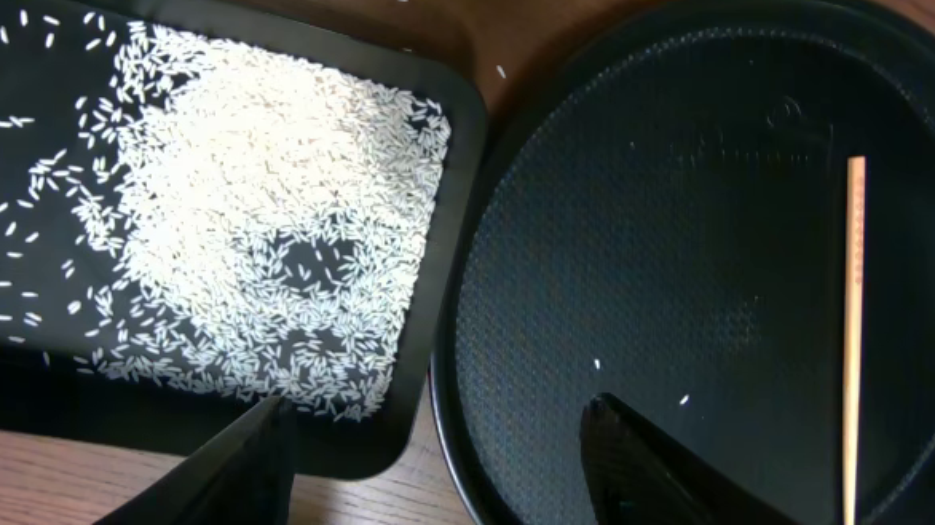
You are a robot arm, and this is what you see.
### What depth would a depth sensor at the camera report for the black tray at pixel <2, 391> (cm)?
22.6

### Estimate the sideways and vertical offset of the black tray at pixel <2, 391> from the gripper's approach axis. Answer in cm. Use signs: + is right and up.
-19.3, -8.8

